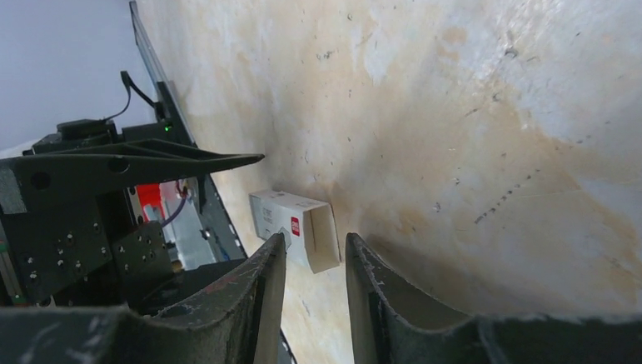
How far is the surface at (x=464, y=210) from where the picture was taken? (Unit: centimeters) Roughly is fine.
10 centimeters
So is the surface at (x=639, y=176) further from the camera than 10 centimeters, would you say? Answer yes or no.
no
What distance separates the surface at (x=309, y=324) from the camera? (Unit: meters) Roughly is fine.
0.23 meters
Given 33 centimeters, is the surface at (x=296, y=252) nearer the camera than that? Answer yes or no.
yes
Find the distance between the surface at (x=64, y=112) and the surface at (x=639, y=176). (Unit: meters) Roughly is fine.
0.84 meters
